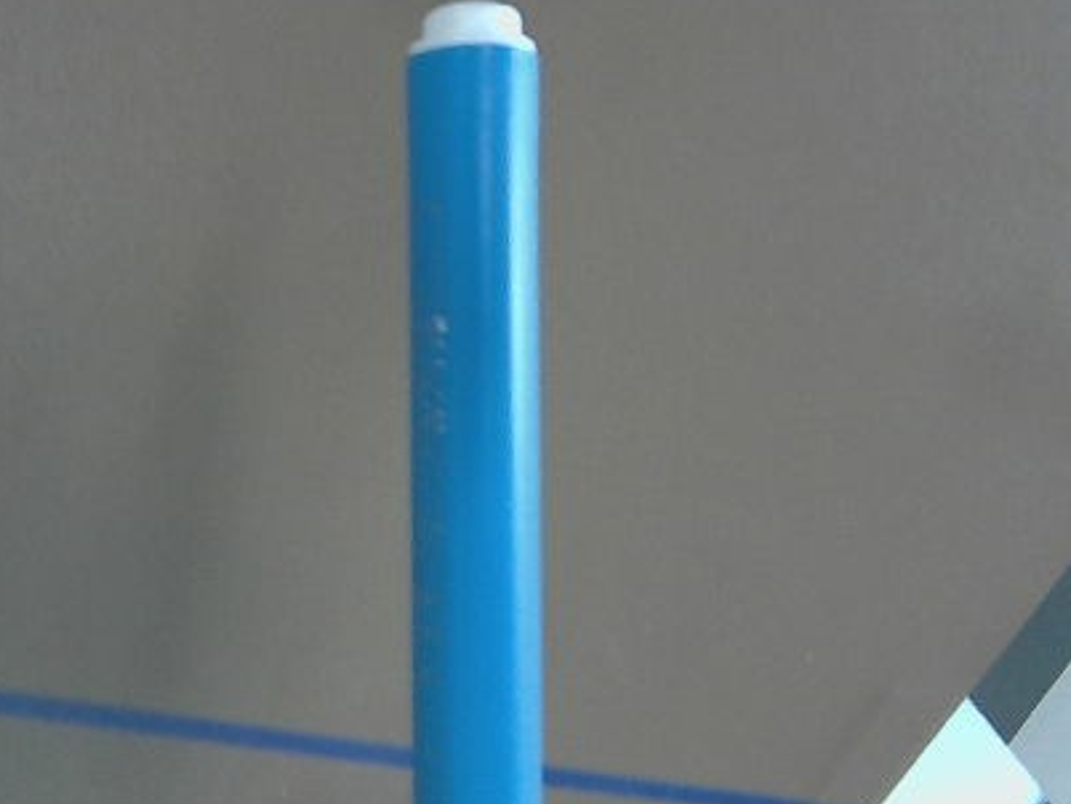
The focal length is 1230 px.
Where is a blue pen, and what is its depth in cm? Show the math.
Location: (470, 62)
Endpoints: (414, 453), (539, 452)
Apparent size = sqrt((539 - 414)**2 + (453 - 452)**2) = 125 px
Real size ~ 1.4 cm
Distance from the camera = focal length * real size / apparent size = 1230 * 1.4 / 125 = 13.8 cm
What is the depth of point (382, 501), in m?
0.373
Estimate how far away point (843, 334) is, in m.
0.373
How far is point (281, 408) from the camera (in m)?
0.351
